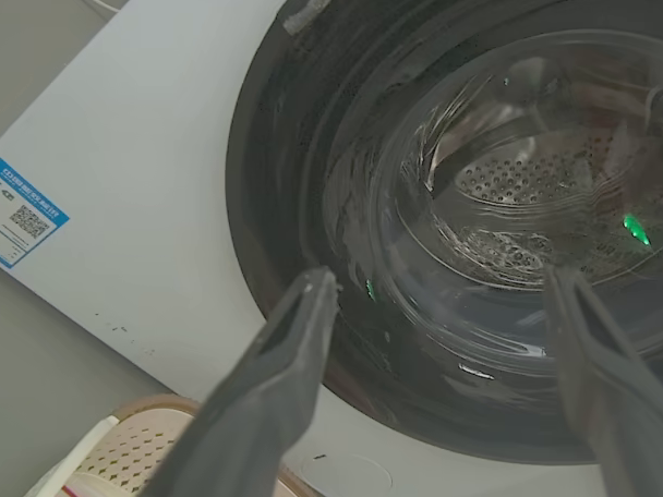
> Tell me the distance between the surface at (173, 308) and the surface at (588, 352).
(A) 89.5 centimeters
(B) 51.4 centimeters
(B) 51.4 centimeters
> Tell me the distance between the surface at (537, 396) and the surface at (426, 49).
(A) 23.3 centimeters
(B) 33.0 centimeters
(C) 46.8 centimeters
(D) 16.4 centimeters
(B) 33.0 centimeters
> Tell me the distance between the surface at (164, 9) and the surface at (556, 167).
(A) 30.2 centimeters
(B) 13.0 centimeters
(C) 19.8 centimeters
(A) 30.2 centimeters
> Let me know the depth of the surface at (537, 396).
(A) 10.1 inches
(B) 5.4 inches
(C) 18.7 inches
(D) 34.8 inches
(C) 18.7 inches
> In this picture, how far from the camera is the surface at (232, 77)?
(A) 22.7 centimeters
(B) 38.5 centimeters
(B) 38.5 centimeters
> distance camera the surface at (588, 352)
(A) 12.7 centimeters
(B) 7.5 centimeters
(B) 7.5 centimeters
